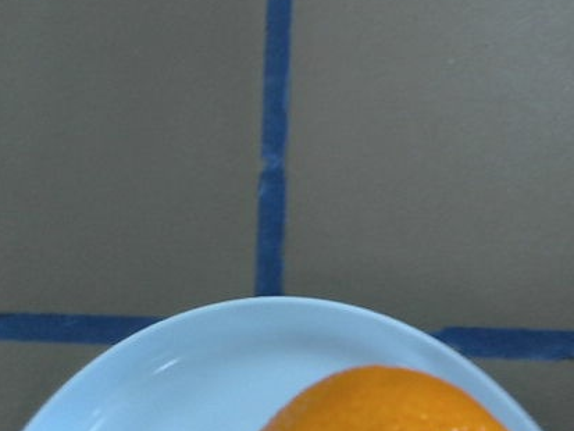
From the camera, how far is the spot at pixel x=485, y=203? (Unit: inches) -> 8.7in, roughly.
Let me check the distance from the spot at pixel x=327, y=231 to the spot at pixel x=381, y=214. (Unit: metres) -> My estimate is 0.020m.
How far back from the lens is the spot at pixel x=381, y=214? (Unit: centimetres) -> 22.5cm.
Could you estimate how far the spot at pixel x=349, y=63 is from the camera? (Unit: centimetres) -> Estimated at 24.0cm.
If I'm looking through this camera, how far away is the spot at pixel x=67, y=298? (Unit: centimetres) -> The camera is 23.5cm from the spot at pixel x=67, y=298.
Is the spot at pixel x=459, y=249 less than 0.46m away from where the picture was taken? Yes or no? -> yes
